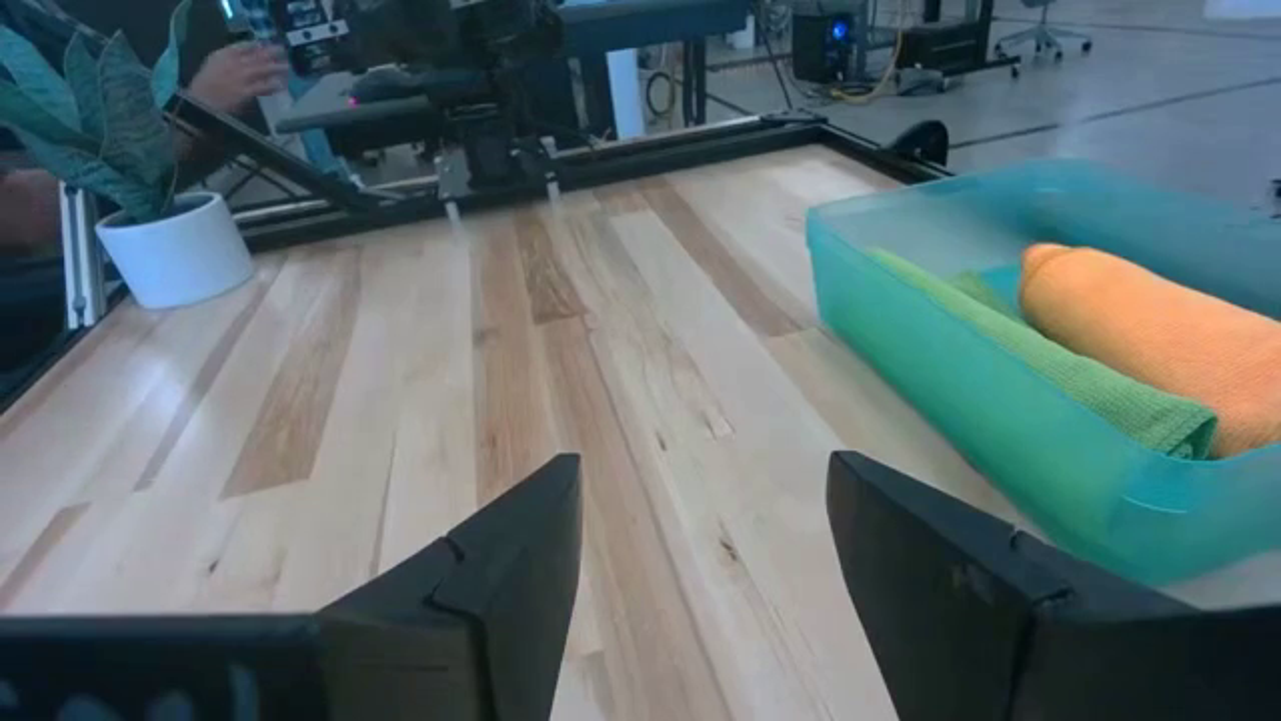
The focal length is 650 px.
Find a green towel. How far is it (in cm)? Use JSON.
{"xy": [1167, 421], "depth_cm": 22.8}
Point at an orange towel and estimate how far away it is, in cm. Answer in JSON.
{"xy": [1189, 343], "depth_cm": 28.0}
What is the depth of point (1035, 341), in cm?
27.2
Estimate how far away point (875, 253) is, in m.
0.375
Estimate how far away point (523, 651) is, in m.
0.071
